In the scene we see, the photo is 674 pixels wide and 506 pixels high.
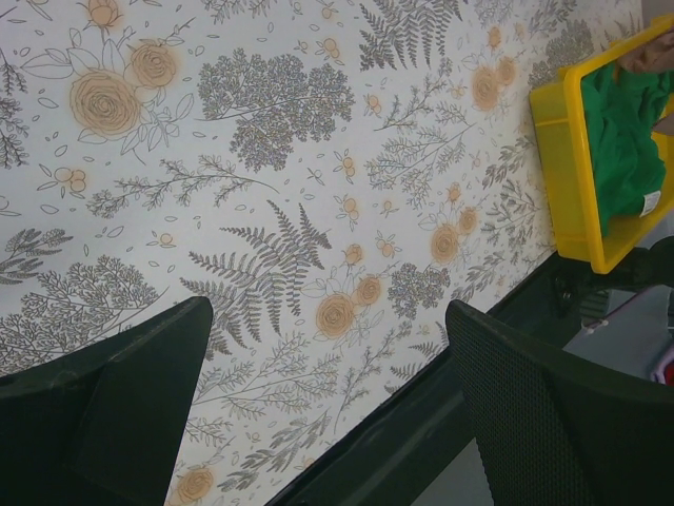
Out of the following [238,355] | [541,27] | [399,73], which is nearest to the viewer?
[238,355]

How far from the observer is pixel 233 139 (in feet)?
0.997

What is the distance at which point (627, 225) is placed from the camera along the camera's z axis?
0.553 metres

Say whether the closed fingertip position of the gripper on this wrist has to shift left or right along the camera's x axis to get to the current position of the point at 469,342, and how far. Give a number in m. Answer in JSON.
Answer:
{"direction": "right", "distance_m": 0.044}

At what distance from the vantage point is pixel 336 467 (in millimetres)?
393

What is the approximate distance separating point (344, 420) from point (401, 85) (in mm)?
317

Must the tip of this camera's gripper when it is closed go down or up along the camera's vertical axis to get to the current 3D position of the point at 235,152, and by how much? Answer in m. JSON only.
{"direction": "up", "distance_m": 0.095}

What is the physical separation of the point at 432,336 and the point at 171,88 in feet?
1.108

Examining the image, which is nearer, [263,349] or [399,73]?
[263,349]

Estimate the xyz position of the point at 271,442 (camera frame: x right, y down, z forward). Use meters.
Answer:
(-0.049, 0.159, 0.352)

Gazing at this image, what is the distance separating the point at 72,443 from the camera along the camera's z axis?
0.234ft

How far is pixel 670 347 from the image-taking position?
0.804m

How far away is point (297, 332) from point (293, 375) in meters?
0.038

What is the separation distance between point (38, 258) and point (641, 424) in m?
0.294

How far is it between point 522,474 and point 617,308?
71.5 centimetres

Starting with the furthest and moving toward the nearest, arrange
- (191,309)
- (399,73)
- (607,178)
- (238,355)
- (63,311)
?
(607,178)
(399,73)
(238,355)
(63,311)
(191,309)

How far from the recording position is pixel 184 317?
0.125 metres

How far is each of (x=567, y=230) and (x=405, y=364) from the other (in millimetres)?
278

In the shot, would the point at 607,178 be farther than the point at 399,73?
Yes

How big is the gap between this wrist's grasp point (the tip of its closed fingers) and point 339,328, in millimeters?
231

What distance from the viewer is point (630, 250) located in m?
0.527

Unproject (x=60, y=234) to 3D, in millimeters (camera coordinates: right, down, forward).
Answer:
(-167, -14, 254)

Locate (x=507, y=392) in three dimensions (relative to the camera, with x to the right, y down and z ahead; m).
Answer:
(0.042, 0.032, 0.097)

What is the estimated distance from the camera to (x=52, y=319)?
25.7 centimetres

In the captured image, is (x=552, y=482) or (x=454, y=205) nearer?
(x=552, y=482)

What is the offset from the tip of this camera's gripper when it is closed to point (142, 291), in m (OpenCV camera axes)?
(-0.127, 0.006, 0.134)

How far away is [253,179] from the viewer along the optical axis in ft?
1.035
